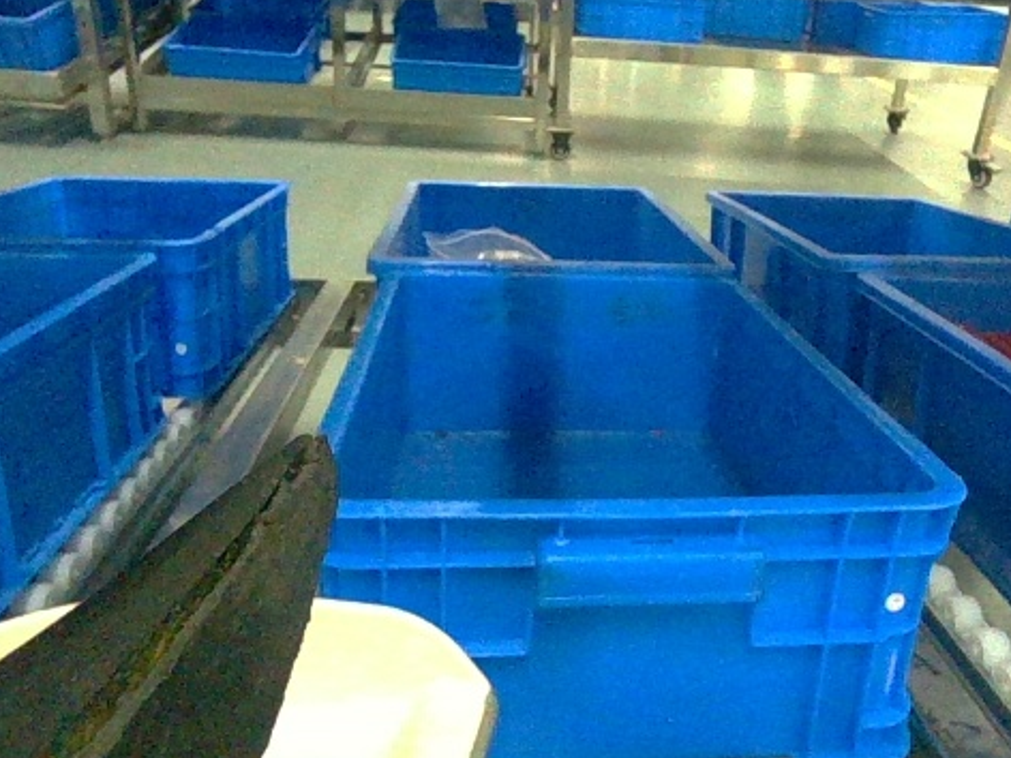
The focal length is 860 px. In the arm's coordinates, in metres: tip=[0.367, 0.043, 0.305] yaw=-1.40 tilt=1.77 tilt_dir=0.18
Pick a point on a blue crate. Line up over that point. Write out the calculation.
Blue crate: at (716, 645)
Where the gripper would land: below the picture
Offset right in the picture ≈ 0.069 m
Offset up in the picture ≈ 0.259 m
Picture right, in the arm's axes = (cos(yaw), sin(yaw)) = (cos(-1.40), sin(-1.40)) = (0.170, -0.985)
Picture up, in the arm's axes = (-sin(yaw), cos(yaw)) = (0.985, 0.170)
Move = offset right × picture right + offset up × picture up = 0.069 × (0.170, -0.985) + 0.259 × (0.985, 0.170) = (0.267, -0.024) m
Target = tip + move = (0.367, 0.043) + (0.267, -0.024) = (0.634, 0.019) m
Length of the move = √(0.267² + (-0.024)²) = 0.268 m
Lined up before the move (within 0.02 m)? 0.268 ≥ 0.02, so no
